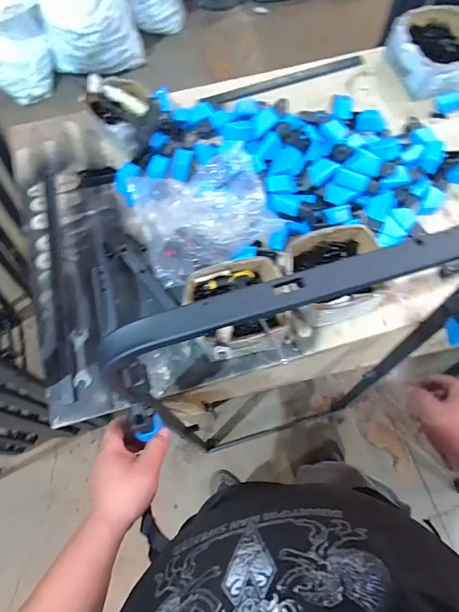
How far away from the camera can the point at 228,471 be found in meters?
1.286

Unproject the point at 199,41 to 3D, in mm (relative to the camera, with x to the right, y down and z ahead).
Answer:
(-163, -1441, 2142)

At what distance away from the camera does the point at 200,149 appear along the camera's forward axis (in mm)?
773

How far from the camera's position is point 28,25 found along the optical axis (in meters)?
1.751

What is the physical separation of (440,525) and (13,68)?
2.488 m

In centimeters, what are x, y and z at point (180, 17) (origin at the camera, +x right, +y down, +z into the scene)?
(-25.2, -147.1, 200.2)

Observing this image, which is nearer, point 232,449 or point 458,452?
point 458,452

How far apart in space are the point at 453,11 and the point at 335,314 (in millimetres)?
744

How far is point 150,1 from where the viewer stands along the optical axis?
1869 mm

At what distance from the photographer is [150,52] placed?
202.5 cm

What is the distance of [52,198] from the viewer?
757 mm

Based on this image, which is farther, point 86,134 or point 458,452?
point 86,134

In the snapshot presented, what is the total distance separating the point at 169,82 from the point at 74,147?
1621 millimetres

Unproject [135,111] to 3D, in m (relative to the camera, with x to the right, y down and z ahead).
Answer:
(-0.172, -0.357, 0.723)

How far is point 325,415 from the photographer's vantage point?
4.547ft

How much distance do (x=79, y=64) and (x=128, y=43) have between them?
10.10 inches

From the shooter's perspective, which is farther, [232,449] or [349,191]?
[232,449]

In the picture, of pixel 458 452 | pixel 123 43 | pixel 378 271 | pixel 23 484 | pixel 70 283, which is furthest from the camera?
pixel 123 43

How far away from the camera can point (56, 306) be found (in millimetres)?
685

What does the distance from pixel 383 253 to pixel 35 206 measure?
652 mm

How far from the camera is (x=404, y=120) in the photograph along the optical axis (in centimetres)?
80.5

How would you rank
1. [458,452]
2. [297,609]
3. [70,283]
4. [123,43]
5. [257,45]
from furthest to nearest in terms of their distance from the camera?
[257,45] > [123,43] > [70,283] > [458,452] > [297,609]

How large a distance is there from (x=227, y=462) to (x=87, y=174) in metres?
0.974
